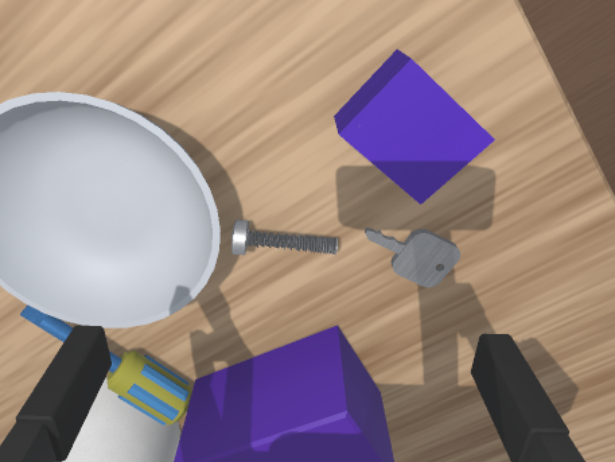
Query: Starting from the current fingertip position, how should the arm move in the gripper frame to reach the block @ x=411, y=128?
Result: 0.042 metres right, 0.051 metres up and 0.051 metres forward from the fingertips.
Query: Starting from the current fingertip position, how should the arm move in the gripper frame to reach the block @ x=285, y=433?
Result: 0.001 metres left, 0.075 metres down and 0.025 metres forward from the fingertips.
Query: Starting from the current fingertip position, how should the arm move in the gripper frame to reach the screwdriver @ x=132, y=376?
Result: 0.079 metres left, 0.082 metres down and 0.057 metres forward from the fingertips.
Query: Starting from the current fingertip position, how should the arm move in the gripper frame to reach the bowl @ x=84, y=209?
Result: 0.093 metres left, 0.006 metres up and 0.071 metres forward from the fingertips.
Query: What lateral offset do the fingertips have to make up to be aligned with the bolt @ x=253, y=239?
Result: About 0.017 metres left.
